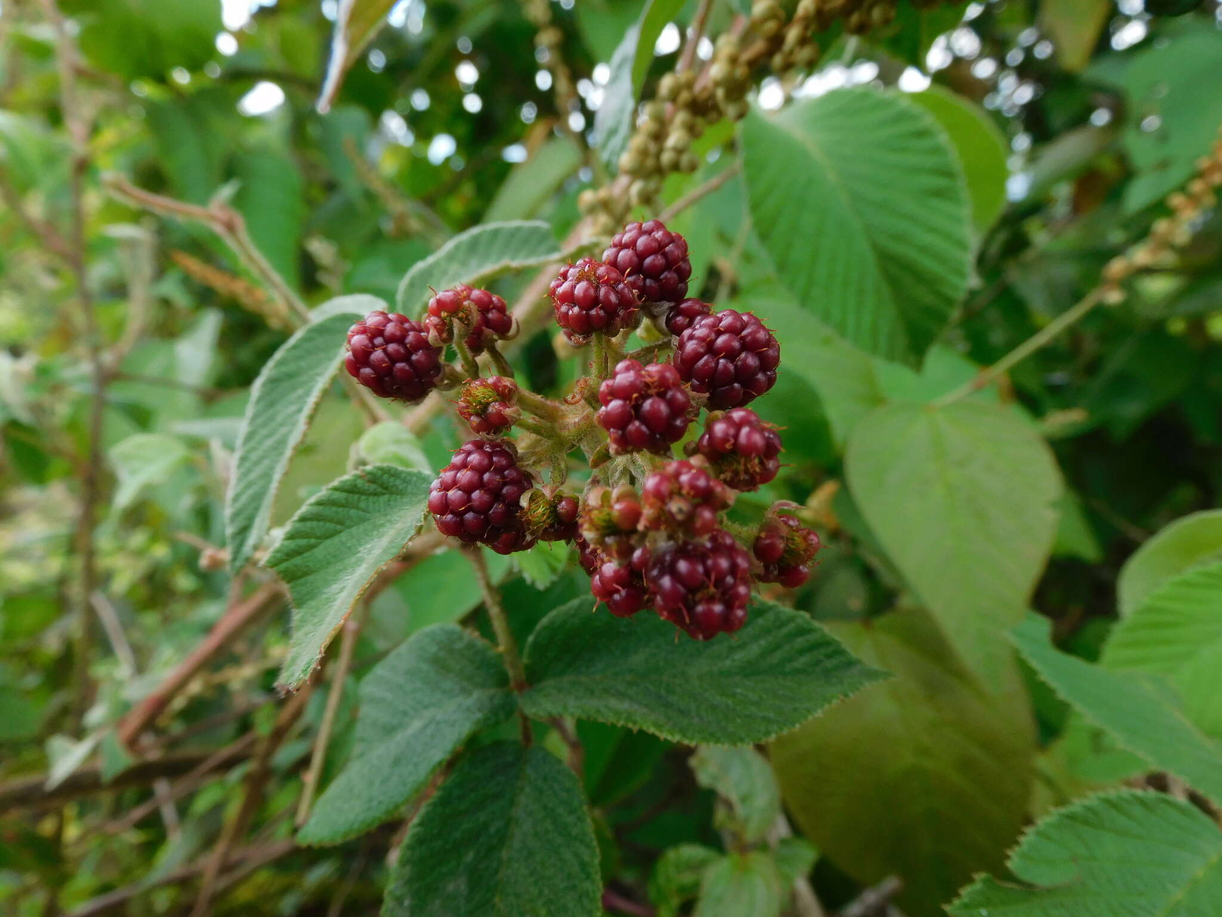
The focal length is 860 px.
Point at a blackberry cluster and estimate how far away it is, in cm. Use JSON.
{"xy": [619, 429], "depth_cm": 10.3}
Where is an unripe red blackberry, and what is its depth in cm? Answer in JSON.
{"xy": [483, 497], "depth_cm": 10.7}
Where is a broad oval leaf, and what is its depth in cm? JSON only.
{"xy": [690, 675], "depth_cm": 13.3}
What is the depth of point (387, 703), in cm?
15.0
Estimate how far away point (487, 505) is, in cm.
10.8
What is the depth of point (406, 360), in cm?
11.9
